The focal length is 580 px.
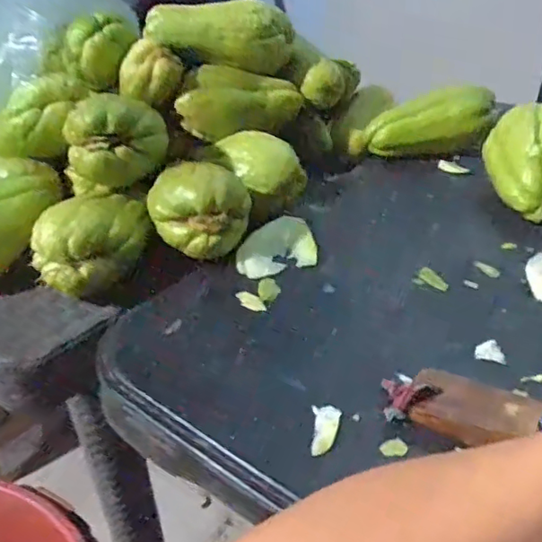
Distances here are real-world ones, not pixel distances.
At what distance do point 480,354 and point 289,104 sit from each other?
0.394m

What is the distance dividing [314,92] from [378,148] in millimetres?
103

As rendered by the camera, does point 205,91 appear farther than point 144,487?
No

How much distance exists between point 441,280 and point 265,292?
0.509 ft

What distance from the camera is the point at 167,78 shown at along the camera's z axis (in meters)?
0.625

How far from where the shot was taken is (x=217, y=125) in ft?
2.116

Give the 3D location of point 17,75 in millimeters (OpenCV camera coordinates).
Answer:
(-259, -199, 591)

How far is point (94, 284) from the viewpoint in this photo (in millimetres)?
515

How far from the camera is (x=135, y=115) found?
539 mm

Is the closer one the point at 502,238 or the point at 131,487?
the point at 502,238

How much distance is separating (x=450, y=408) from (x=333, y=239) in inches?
8.88

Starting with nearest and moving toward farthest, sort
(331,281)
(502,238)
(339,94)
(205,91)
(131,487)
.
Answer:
1. (331,281)
2. (502,238)
3. (205,91)
4. (339,94)
5. (131,487)

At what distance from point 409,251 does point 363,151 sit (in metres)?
0.234

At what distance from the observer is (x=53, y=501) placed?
58.4 centimetres

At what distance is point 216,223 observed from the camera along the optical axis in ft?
1.656

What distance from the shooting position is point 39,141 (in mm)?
571

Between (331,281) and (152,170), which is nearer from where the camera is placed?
(331,281)

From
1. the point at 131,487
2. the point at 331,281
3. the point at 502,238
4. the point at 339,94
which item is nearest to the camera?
the point at 331,281

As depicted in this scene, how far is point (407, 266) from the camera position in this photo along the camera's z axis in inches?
20.65

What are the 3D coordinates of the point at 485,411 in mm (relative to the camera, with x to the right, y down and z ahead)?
(135, 88, 363)

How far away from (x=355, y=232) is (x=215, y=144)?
0.183 metres

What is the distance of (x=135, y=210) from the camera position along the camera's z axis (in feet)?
1.774

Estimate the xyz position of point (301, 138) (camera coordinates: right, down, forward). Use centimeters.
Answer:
(3.7, -16.4, 71.7)
